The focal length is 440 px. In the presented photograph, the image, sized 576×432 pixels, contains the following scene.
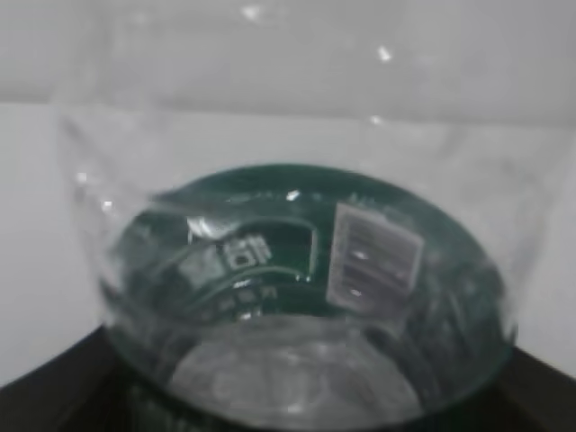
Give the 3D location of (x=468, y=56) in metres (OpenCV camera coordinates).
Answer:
(0.124, -0.101, 0.311)

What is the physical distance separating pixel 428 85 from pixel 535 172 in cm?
10.1

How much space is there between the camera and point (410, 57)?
0.312 m

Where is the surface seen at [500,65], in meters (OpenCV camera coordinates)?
(0.148, -0.095, 0.314)

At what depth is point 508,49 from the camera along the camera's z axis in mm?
308

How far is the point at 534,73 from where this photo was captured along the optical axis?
317mm

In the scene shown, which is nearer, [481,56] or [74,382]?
[74,382]

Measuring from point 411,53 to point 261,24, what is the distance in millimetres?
106

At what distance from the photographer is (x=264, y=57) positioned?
31.3cm

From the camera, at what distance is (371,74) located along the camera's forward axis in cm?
31.9

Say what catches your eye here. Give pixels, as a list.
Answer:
- bottle (297,298)

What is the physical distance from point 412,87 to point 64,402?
0.307 meters

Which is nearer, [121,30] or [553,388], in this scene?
[553,388]

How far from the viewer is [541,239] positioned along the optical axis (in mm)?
204

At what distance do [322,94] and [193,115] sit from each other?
0.316ft

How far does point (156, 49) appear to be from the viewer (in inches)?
12.31

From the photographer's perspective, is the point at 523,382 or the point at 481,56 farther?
the point at 481,56

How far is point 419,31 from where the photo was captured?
0.303m
